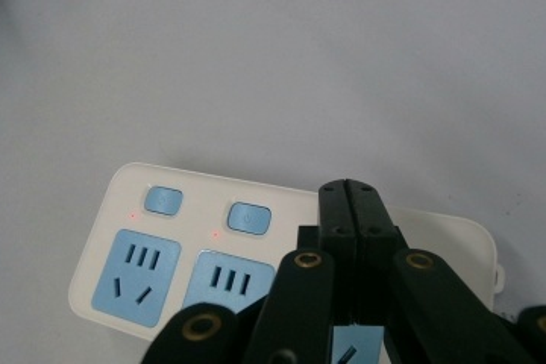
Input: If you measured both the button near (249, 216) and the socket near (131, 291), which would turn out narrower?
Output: the button
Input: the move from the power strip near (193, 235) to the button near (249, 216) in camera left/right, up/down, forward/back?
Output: 2.4 centimeters right, 0.8 centimeters up, 0.3 centimeters back
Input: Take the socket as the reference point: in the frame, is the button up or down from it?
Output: up
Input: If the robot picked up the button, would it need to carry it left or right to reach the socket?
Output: left
